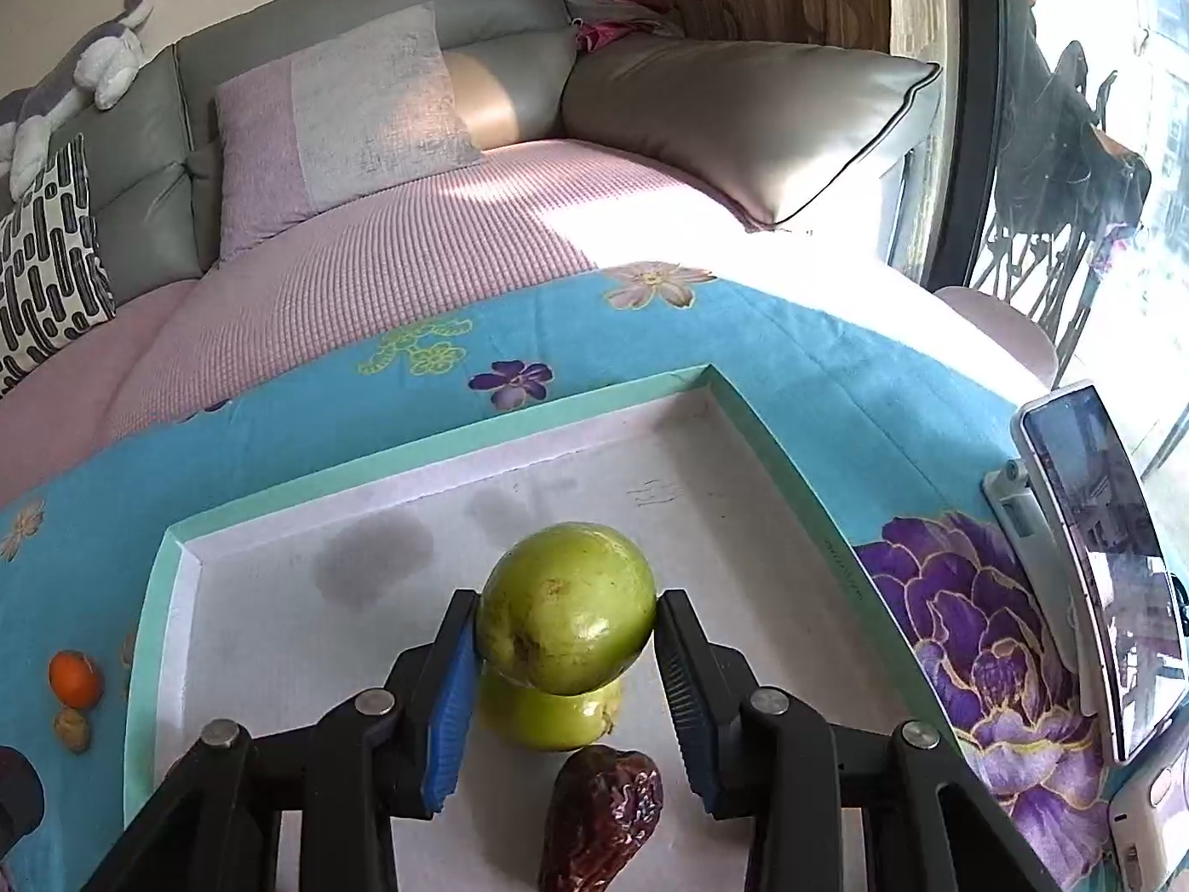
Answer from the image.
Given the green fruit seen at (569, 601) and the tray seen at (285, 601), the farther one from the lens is the tray.
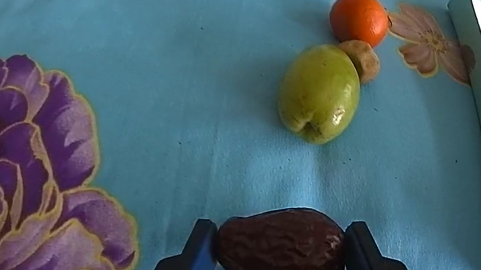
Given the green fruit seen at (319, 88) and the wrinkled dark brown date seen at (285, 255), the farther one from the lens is the green fruit.
